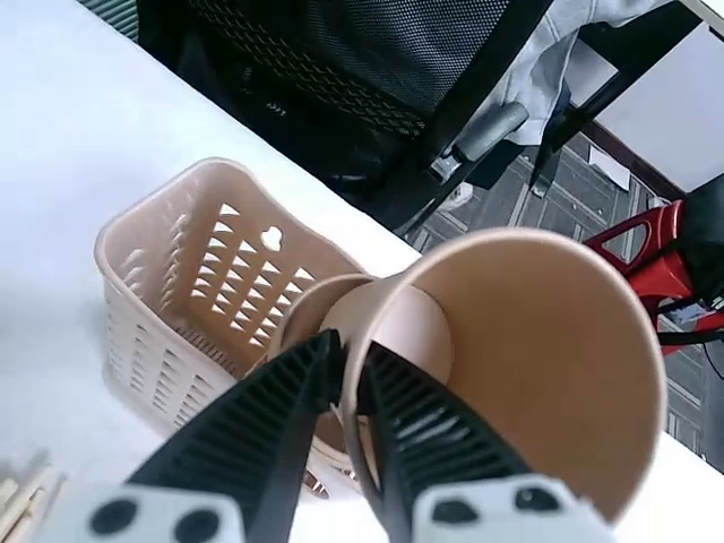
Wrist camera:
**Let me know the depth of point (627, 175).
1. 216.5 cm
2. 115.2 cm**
1. 216.5 cm

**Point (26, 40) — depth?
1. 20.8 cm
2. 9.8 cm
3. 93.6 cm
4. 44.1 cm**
4. 44.1 cm

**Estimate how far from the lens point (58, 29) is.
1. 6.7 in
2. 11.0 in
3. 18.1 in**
3. 18.1 in

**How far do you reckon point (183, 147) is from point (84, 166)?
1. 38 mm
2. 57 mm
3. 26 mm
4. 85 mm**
4. 85 mm

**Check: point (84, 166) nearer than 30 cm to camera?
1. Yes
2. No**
2. No

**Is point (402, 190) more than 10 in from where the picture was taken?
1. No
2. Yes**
2. Yes

